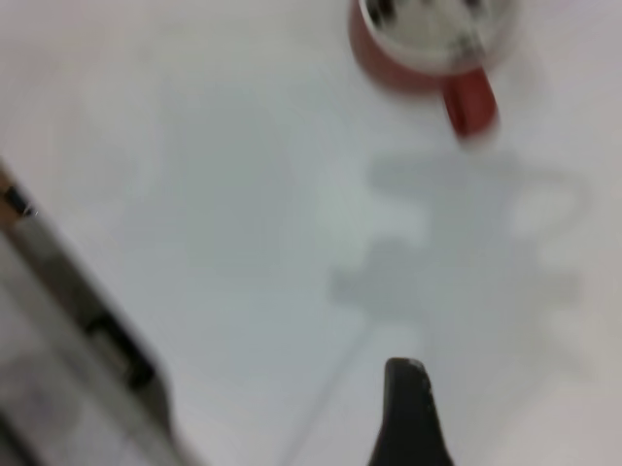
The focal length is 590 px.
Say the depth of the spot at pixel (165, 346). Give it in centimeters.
Estimated at 42.5 centimeters.
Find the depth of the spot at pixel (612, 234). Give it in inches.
Its depth is about 15.2 inches.
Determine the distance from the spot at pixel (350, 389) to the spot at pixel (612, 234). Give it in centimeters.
About 20.2 centimeters apart.
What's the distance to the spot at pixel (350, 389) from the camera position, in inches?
Close to 16.4 inches.
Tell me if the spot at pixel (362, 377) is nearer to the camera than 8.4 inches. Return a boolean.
false
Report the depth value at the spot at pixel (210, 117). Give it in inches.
Approximately 15.8 inches.
